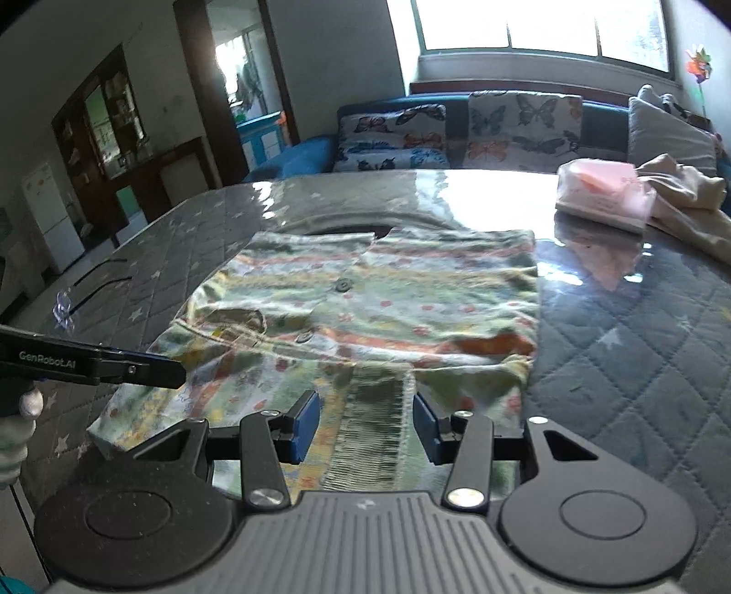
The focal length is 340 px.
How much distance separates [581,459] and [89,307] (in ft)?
1.943

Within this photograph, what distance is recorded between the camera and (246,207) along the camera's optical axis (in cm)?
56.6

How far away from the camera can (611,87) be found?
1.487 meters

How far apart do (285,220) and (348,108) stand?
1699 mm

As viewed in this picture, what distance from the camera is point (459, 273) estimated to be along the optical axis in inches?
11.54

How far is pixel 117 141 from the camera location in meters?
2.609

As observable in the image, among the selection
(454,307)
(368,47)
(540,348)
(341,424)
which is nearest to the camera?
(341,424)

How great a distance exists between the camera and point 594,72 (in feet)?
4.904

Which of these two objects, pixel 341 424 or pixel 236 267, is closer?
pixel 341 424

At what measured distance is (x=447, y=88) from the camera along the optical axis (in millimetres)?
1708

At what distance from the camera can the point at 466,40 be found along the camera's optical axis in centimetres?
183.2

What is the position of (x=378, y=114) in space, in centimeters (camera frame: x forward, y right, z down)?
(163.5, 7.0, -111.8)

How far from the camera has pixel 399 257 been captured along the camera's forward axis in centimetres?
33.1

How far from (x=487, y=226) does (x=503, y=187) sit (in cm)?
13.6

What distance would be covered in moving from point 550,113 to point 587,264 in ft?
5.121

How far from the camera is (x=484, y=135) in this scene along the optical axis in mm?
1475

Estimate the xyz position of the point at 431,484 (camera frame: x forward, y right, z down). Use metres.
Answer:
(0.148, 0.031, 0.081)

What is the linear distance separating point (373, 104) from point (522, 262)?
1.841 meters

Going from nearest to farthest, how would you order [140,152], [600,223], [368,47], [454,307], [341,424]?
[341,424] < [454,307] < [600,223] < [368,47] < [140,152]

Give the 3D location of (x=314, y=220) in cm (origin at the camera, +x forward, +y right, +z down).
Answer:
(44.4, -7.0, -13.0)

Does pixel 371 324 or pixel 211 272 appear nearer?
pixel 371 324

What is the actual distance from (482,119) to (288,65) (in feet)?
4.234

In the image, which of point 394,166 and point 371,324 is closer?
point 371,324
